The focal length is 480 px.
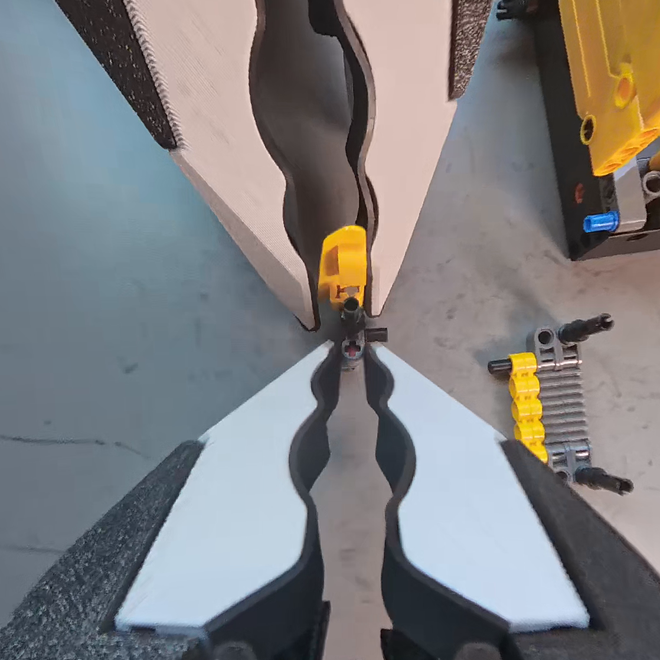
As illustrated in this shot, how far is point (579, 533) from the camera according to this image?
7.0 centimetres

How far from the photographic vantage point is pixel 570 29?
0.478 ft

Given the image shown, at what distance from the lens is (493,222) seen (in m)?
0.175

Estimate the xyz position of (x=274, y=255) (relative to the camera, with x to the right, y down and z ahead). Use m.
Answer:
(-0.014, -0.018, 0.133)

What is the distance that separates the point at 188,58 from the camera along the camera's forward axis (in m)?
0.108

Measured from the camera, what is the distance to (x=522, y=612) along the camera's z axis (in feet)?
0.190

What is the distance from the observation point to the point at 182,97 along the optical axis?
11.1 centimetres

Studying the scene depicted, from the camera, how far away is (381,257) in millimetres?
138

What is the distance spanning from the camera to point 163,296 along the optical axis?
17.4 centimetres

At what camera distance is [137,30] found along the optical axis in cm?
10.4
